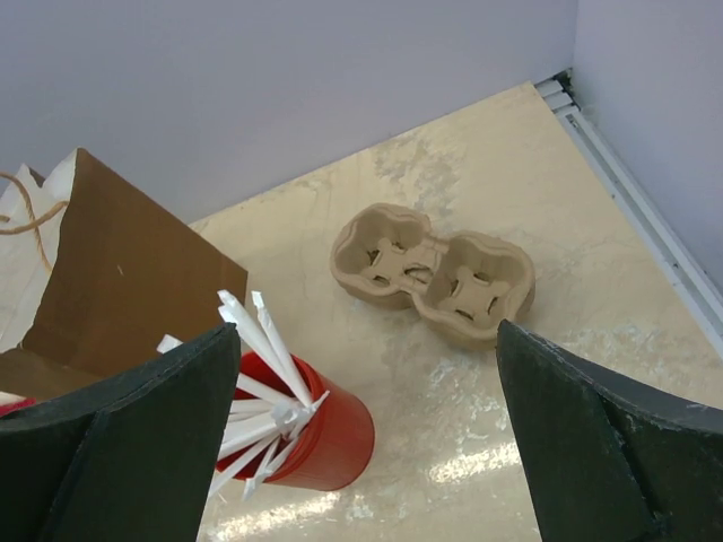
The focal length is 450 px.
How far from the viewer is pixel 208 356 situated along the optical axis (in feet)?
0.395

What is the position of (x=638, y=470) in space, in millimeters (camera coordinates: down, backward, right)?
(31, -70, 43)

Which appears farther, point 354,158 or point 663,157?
point 354,158

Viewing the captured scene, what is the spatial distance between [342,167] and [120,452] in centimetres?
62.6

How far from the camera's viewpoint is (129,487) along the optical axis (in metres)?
0.081

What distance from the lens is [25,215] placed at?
35.1cm

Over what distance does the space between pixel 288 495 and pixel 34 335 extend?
0.289m

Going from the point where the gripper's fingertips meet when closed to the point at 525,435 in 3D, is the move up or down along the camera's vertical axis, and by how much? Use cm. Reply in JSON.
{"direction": "down", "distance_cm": 2.5}

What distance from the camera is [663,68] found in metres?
0.431

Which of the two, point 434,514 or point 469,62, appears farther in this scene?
point 469,62

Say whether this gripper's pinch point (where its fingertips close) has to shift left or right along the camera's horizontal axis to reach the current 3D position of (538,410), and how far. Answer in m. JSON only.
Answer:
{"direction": "right", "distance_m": 0.044}

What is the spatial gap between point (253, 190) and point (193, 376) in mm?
630

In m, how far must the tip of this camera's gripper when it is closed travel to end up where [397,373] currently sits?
0.360

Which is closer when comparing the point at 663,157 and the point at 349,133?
the point at 663,157

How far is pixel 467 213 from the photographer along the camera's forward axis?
0.564 metres

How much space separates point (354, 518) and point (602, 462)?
42.0cm

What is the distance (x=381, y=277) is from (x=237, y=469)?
256 mm

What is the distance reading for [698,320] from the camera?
1.407ft

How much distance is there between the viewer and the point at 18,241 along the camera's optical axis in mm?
354

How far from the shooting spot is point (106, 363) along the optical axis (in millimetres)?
382

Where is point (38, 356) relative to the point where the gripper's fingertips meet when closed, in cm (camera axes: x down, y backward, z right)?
(4.1, -17.9, -24.6)

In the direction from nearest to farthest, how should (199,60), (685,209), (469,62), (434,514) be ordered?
(434,514), (685,209), (199,60), (469,62)

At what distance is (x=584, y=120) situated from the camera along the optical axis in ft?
1.970

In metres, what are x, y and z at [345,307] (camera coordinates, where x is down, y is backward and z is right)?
(0.037, -0.557, -0.032)

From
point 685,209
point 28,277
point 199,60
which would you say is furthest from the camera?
point 199,60

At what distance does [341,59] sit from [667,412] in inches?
22.69

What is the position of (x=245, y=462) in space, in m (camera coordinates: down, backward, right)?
(0.142, -0.341, -0.096)
